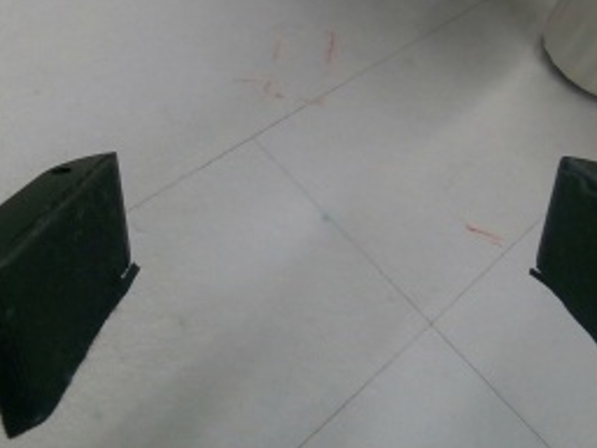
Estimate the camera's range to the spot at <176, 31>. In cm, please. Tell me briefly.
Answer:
The camera is 21.2cm from the spot at <176, 31>.
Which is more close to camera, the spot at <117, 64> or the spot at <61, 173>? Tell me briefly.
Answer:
That would be the spot at <61, 173>.
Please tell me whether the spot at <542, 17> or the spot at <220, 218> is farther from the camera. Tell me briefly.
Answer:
Farther: the spot at <542, 17>
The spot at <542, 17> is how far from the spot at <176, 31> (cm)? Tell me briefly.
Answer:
I get 17.5cm.
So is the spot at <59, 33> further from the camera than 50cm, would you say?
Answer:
no
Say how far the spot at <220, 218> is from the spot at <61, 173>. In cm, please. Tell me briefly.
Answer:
roughly 8.5cm
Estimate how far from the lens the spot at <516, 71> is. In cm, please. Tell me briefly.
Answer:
Maybe 22.6cm.
